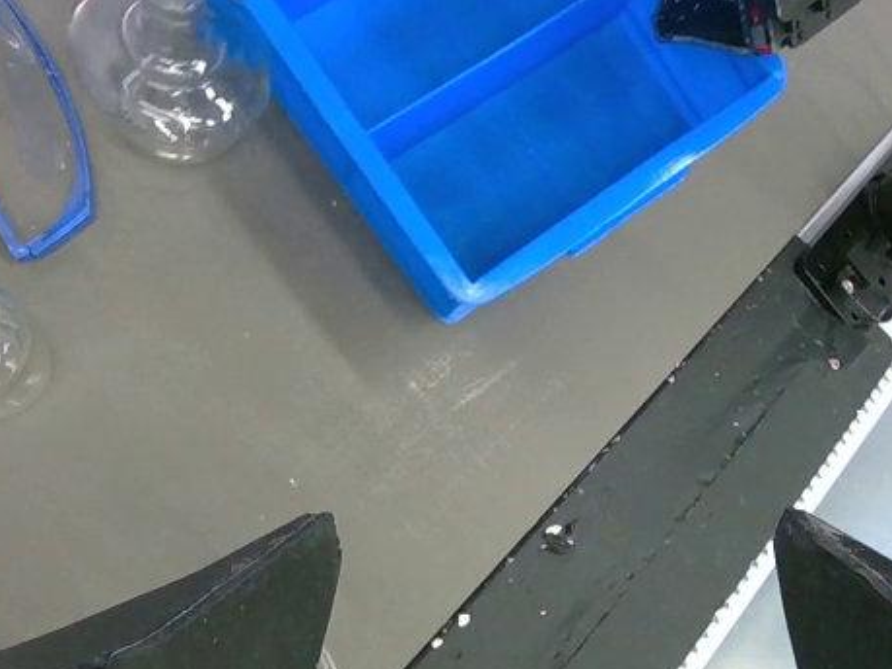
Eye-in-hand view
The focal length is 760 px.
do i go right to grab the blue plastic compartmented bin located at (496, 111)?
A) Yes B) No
B
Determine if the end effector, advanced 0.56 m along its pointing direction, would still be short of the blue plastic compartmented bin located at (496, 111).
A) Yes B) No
B
